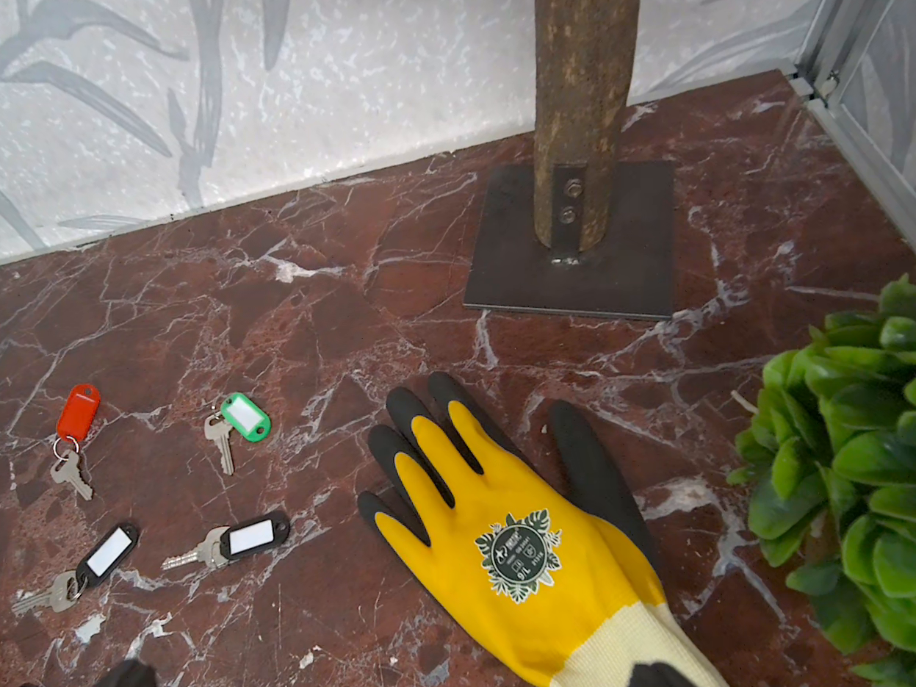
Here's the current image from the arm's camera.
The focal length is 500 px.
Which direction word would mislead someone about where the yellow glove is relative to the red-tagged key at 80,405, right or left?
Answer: left
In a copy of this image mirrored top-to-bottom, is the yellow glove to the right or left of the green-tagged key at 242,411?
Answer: right
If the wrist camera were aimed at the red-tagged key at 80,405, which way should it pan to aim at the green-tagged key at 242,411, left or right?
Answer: right
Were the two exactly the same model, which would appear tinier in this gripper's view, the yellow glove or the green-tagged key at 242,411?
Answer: the green-tagged key
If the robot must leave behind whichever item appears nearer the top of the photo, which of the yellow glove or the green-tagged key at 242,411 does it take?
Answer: the yellow glove
